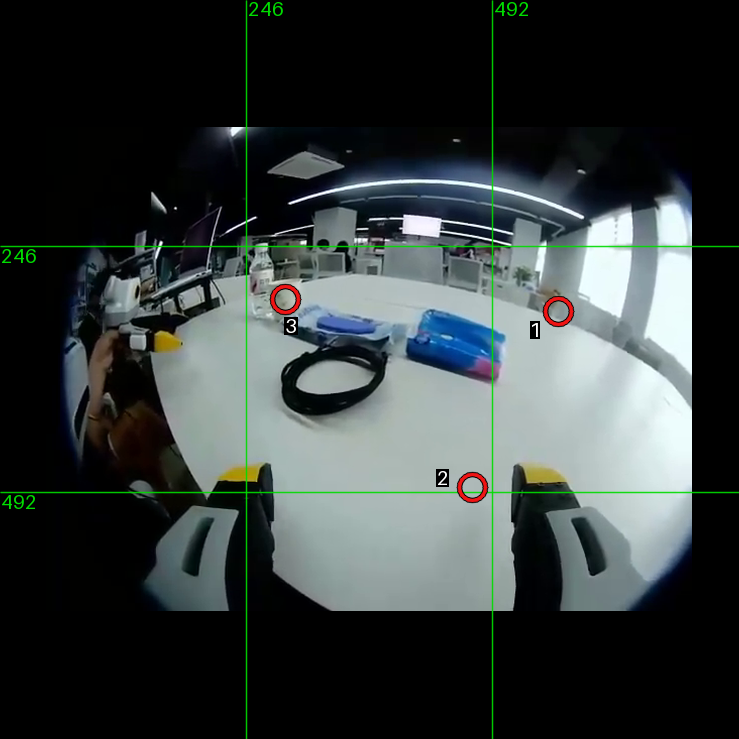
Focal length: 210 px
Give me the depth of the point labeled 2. 137 mm
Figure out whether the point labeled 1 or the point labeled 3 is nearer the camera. the point labeled 3
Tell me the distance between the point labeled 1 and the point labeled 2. 2590 mm
